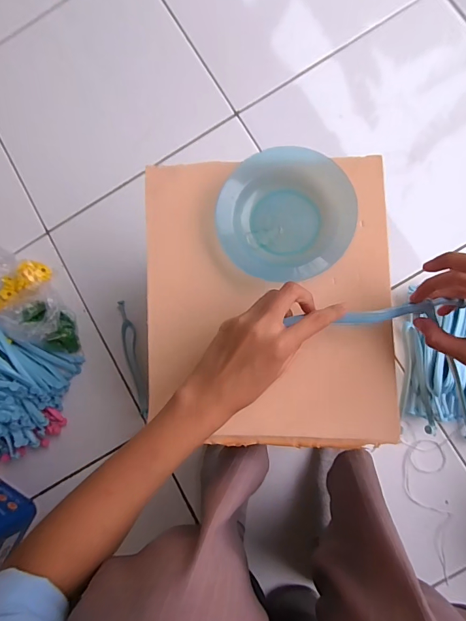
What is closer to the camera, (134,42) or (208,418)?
(208,418)

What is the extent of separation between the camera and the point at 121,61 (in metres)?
0.877

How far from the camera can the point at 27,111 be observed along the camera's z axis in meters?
0.783

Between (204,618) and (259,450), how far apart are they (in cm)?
19.6

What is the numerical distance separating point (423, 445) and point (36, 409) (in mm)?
602

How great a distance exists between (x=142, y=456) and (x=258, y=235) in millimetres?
231

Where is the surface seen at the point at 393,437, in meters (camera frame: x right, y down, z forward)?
(0.145, 0.115, 0.334)

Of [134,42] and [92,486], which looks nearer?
[92,486]

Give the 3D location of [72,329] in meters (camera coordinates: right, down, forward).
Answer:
(-0.266, 0.034, 0.640)

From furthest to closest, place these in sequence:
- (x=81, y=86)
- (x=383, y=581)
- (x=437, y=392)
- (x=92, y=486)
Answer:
(x=81, y=86) → (x=437, y=392) → (x=92, y=486) → (x=383, y=581)

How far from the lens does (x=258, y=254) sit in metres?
0.380

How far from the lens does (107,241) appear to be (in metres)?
0.787

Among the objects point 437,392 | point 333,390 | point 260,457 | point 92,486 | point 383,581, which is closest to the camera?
point 383,581

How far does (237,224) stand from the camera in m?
0.381

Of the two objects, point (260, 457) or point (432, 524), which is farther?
point (432, 524)

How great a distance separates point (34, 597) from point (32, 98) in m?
0.875

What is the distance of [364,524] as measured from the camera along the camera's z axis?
0.324m

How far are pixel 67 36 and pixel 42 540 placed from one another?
3.047ft

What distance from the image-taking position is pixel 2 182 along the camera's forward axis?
0.726 meters

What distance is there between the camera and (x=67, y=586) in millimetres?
263

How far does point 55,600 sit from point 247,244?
0.324m

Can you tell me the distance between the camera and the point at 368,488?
1.161 feet

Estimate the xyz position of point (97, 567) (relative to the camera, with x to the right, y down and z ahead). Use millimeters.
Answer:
(-100, 193, 276)
